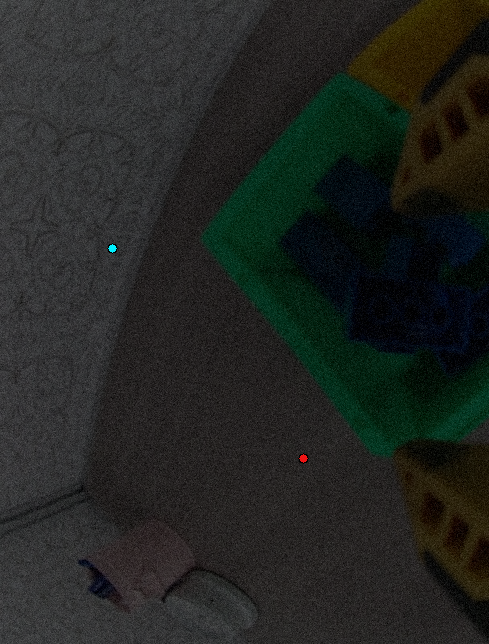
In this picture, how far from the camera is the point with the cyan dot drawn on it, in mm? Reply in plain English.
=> It's roughly 318 millimeters from the lens.
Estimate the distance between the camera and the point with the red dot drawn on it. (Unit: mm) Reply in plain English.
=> It's roughly 246 millimeters from the lens.
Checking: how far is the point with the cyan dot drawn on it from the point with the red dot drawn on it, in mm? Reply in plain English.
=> 267 millimeters or so.
